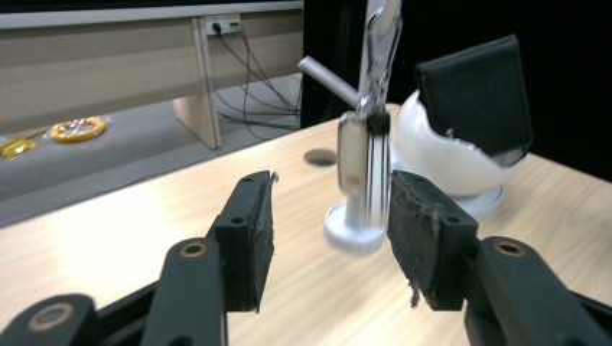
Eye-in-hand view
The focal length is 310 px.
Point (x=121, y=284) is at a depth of 25.6 centimetres.
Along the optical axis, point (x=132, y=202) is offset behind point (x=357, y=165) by 8.8 centimetres.
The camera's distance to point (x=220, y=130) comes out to 191.3 centimetres.
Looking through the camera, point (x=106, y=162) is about 163.1 centimetres away.
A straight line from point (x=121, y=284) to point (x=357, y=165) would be 21.7 centimetres long.
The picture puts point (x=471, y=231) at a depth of 7.1 centimetres.
